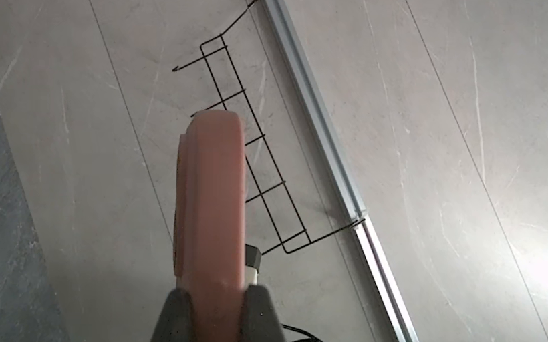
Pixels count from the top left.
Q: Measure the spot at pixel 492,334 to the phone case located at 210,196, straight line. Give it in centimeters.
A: 83.7 centimeters.
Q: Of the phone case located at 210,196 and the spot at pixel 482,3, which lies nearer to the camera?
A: The phone case located at 210,196.
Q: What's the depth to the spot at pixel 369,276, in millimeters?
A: 780 millimeters.
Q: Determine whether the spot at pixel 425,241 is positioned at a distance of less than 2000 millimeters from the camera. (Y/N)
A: Y.
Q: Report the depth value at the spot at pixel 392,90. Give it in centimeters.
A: 76.6 centimeters.
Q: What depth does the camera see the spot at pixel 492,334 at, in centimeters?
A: 81.9 centimeters.
